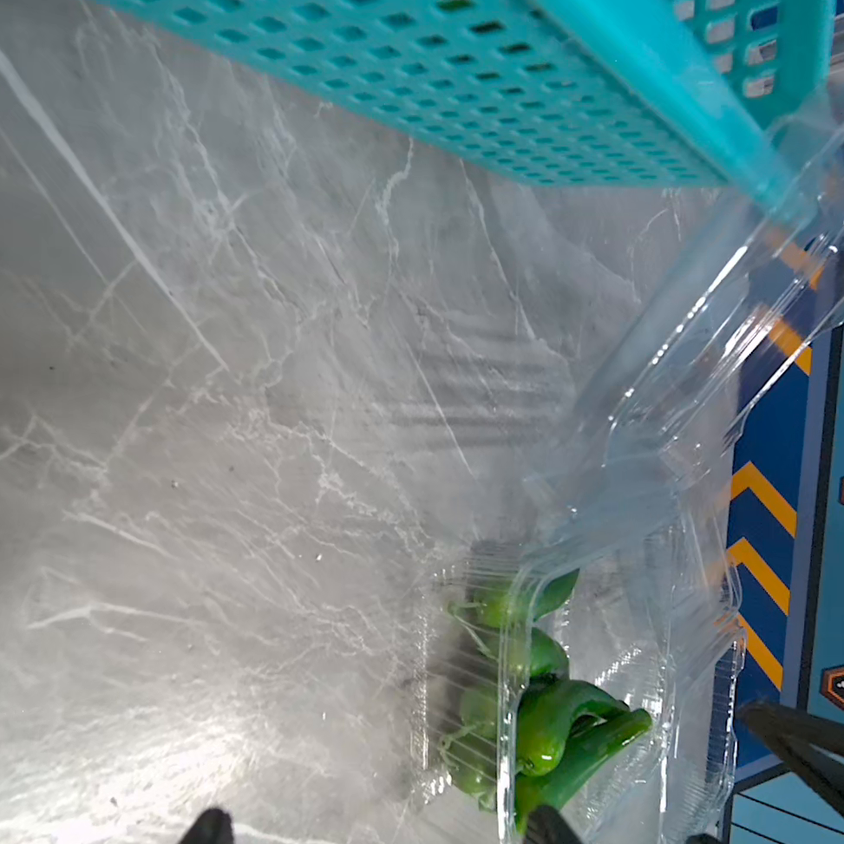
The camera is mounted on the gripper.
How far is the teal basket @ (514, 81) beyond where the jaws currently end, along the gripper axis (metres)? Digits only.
0.103
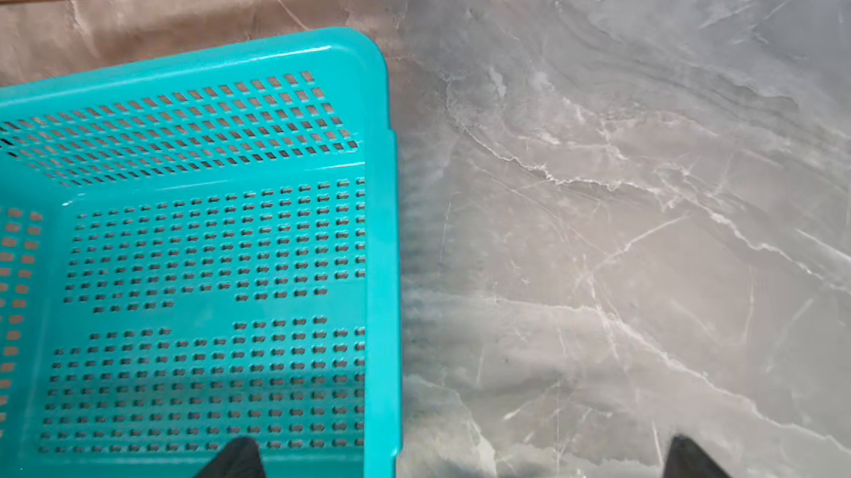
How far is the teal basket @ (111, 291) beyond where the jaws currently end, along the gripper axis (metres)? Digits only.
0.233
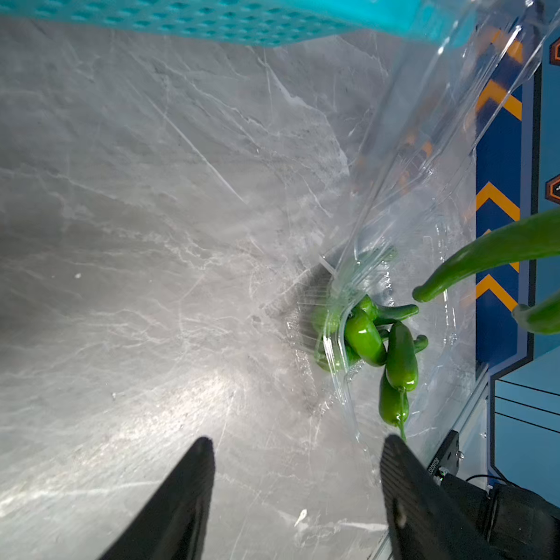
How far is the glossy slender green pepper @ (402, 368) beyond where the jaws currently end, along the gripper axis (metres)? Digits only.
0.116
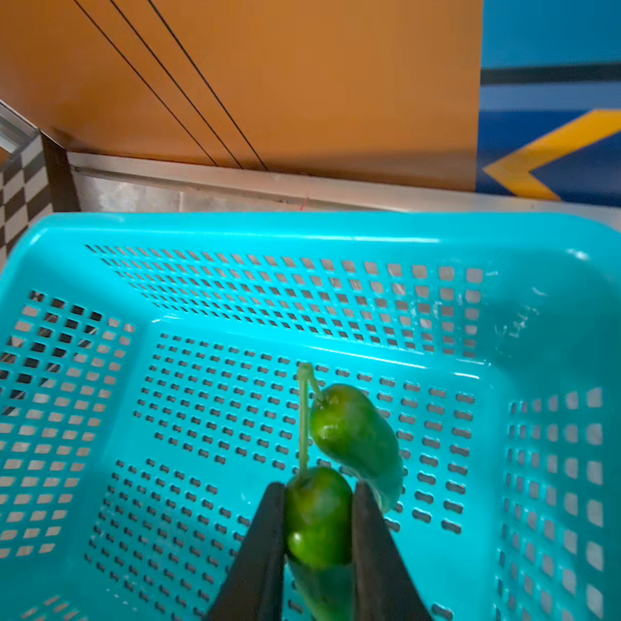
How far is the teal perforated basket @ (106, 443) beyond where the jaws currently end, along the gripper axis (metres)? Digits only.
0.143
